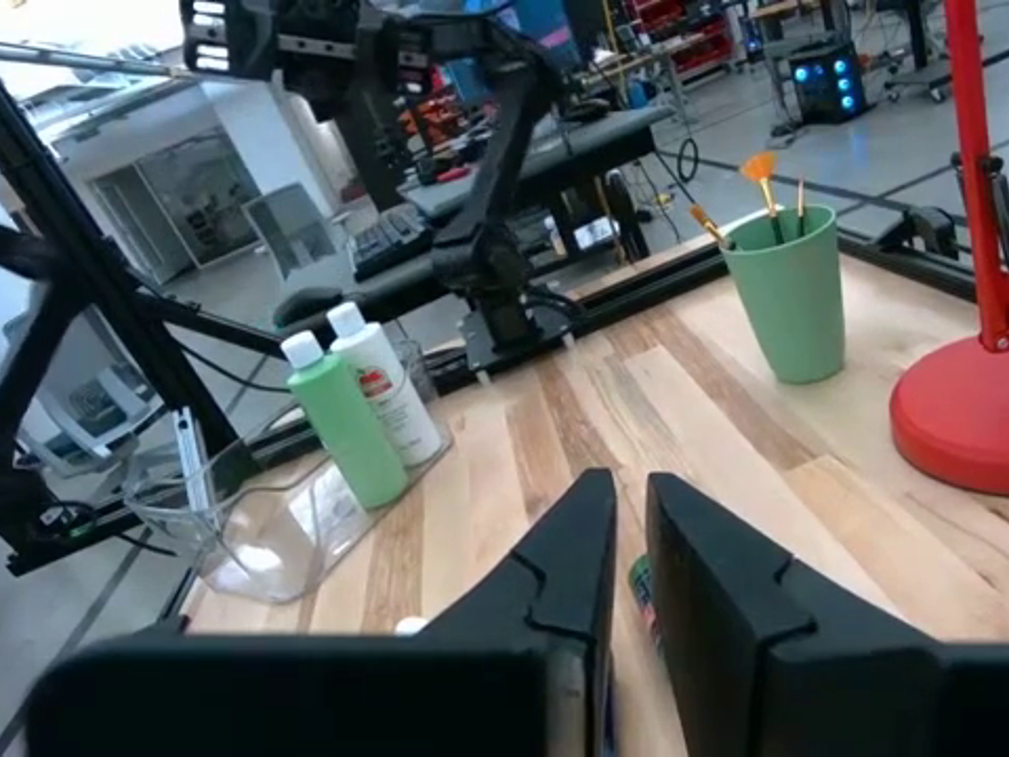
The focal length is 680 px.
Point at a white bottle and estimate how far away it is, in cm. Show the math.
Location: (364, 348)
Edges: (335, 307), (431, 455)
Size in the image = √((431 − 335)² + (455 − 307)²) = 176 px
Actual size ≈ 16.5 cm
Distance from the camera = focal length × actual size ÷ size in the image = 680 × 16.5 ÷ 176 = 63.8 cm
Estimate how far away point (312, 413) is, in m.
0.58
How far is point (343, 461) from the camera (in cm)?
59.8
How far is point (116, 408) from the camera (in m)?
2.79
